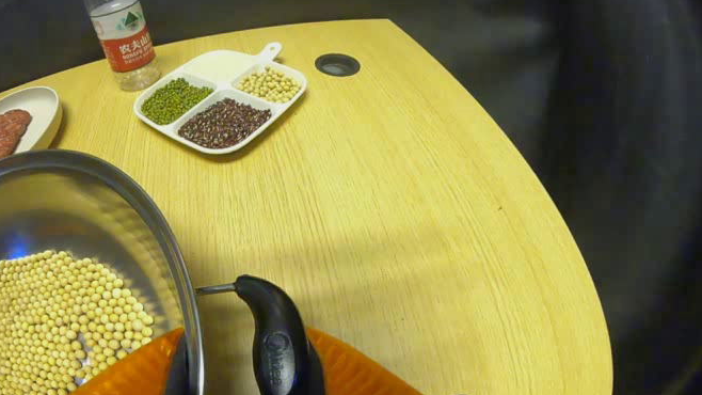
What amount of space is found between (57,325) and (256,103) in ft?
0.926

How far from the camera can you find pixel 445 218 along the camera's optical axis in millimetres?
272

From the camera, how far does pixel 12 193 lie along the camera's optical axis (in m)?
0.146

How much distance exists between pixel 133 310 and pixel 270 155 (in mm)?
187

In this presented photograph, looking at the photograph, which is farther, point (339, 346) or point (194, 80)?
point (194, 80)

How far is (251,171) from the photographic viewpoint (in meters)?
0.280

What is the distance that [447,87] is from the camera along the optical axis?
38.9 centimetres

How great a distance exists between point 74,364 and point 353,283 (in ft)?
0.633

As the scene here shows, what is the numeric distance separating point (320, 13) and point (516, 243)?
1.478 ft

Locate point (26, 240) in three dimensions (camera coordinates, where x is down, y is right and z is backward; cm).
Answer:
(3.9, -22.7, -16.1)

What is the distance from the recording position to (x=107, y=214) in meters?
0.162

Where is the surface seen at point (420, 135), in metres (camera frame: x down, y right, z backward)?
(-0.067, 0.072, -0.330)

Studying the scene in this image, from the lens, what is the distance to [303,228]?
9.91 inches

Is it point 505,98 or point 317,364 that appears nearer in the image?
point 317,364

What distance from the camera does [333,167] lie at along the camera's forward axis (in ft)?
0.959

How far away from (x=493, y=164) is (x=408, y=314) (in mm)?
185

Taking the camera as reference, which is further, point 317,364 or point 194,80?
point 194,80

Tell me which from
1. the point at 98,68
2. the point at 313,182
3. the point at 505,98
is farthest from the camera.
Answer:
the point at 505,98

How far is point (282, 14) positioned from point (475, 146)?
35.8 cm

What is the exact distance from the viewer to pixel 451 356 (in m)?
0.204

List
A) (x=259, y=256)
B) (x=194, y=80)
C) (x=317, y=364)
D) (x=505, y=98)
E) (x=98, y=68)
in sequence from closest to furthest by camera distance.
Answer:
1. (x=317, y=364)
2. (x=259, y=256)
3. (x=194, y=80)
4. (x=98, y=68)
5. (x=505, y=98)

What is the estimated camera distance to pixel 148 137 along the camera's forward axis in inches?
11.74

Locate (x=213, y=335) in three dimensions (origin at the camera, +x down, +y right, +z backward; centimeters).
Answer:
(10.3, -8.2, -19.2)
